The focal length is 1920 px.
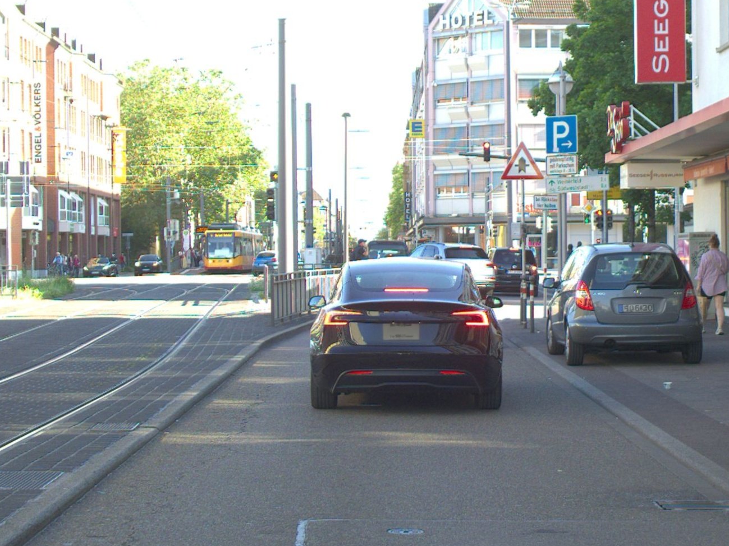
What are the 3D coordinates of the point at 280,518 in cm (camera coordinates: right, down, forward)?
(-49, 141, 1107)

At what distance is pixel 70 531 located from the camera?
1054 centimetres

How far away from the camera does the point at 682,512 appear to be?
1141 cm

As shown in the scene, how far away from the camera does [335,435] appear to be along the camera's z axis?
16.1 meters

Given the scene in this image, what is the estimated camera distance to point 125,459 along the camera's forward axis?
13.4 m

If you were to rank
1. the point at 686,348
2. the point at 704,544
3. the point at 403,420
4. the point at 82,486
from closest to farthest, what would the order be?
the point at 704,544 → the point at 82,486 → the point at 403,420 → the point at 686,348

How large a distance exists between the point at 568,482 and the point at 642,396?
24.3 ft

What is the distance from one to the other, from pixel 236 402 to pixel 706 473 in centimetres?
694

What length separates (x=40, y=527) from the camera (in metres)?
10.1

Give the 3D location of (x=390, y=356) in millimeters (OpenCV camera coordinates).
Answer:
(241, 746, 17366)

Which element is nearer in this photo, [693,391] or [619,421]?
[619,421]

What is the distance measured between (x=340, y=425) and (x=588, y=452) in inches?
110

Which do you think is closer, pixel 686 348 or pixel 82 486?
pixel 82 486

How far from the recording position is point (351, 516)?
36.3ft

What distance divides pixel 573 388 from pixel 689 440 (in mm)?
5888

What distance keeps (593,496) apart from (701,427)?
4.72 meters

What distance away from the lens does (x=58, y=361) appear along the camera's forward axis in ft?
83.5

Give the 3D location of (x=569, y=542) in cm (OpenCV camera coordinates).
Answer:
(107, 141, 1007)

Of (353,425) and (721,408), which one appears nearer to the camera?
(353,425)

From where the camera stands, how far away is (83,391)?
20128 mm

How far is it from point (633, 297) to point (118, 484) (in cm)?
1312

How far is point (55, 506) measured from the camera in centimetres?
1092

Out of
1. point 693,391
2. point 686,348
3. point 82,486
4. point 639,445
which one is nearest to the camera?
point 82,486
